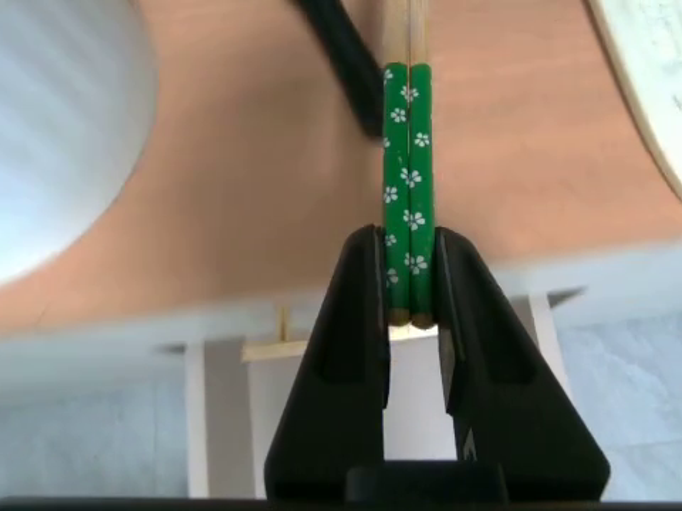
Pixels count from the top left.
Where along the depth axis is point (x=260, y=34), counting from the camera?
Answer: I'd estimate 9.3 in.
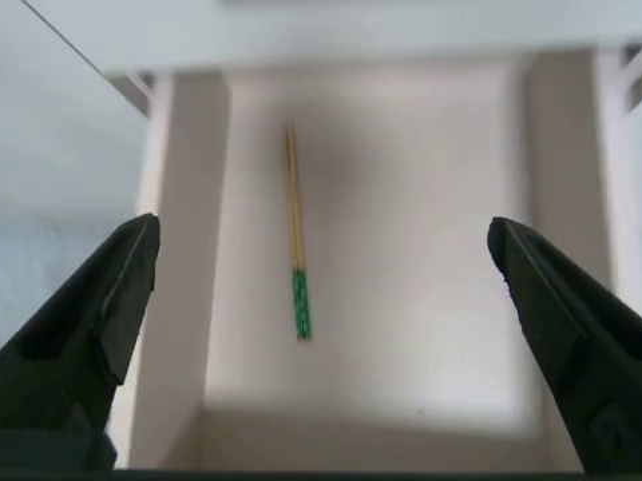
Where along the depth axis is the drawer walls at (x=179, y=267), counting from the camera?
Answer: I'd estimate 14.9 in.
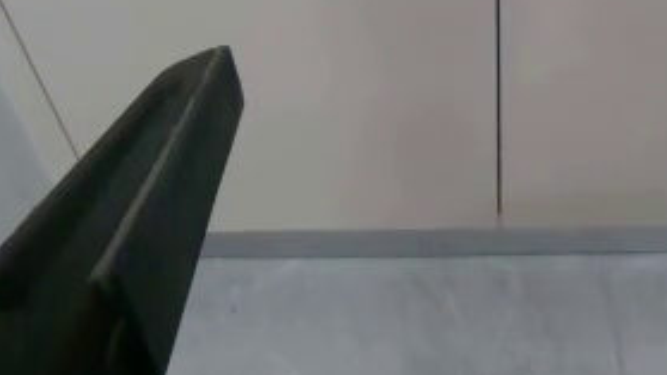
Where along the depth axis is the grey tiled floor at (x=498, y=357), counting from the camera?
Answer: I'd estimate 32.3 in.
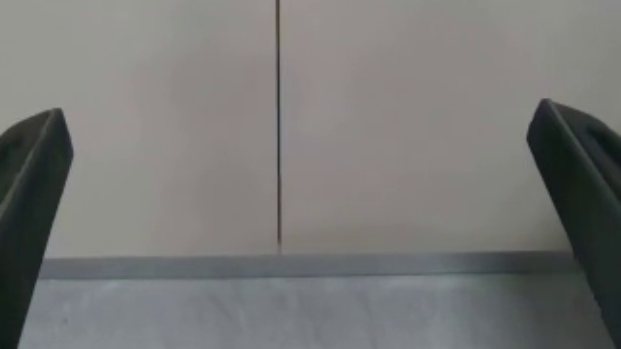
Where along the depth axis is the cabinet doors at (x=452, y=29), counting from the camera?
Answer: I'd estimate 23.6 in.
